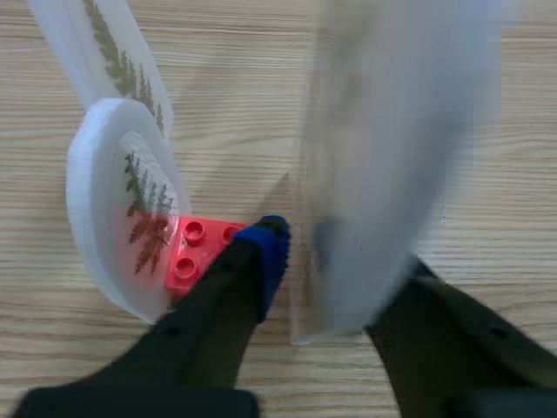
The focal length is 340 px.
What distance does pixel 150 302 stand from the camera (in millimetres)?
120

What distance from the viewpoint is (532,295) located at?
16.4 centimetres

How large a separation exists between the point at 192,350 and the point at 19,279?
5.11 inches

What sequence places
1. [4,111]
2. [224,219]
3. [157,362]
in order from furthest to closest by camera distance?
[4,111]
[224,219]
[157,362]

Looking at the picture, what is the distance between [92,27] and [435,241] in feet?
0.561

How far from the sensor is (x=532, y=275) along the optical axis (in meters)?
0.169

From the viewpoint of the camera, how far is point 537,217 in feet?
0.601

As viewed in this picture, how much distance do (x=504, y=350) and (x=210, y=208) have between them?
138mm

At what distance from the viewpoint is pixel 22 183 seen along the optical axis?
17.6cm

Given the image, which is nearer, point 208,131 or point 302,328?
point 302,328

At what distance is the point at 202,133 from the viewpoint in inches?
7.73

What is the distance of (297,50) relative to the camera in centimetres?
23.0

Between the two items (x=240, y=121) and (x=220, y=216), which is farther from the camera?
(x=240, y=121)

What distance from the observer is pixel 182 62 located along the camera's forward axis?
0.220 metres

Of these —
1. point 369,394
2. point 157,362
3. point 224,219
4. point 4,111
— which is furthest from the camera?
point 4,111

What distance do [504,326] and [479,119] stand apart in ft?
0.574

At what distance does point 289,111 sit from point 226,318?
14.6 cm

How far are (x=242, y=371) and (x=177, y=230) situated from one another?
66 mm

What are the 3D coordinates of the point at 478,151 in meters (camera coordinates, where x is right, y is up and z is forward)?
(0.117, 0.039, 0.201)

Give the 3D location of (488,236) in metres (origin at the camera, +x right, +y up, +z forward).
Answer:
(0.108, -0.011, 0.177)

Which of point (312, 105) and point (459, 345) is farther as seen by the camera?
point (312, 105)

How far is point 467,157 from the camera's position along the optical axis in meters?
0.199

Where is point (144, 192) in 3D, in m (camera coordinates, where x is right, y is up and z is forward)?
(-0.043, 0.008, 0.106)
